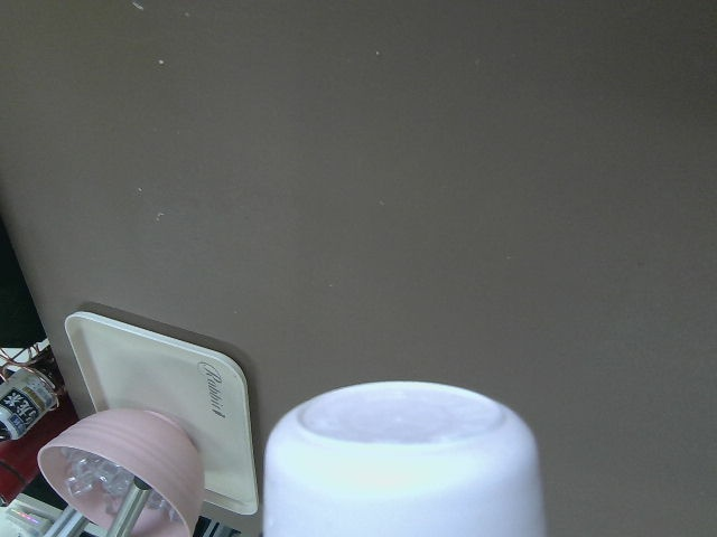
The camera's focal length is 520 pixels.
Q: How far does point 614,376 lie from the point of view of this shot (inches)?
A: 15.6 in
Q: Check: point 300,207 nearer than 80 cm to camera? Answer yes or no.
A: Yes
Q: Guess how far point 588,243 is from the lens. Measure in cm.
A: 34.1 cm
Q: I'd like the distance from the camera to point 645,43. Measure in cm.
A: 26.8 cm
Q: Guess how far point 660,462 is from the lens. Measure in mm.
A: 431 mm
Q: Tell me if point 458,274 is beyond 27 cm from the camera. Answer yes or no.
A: Yes
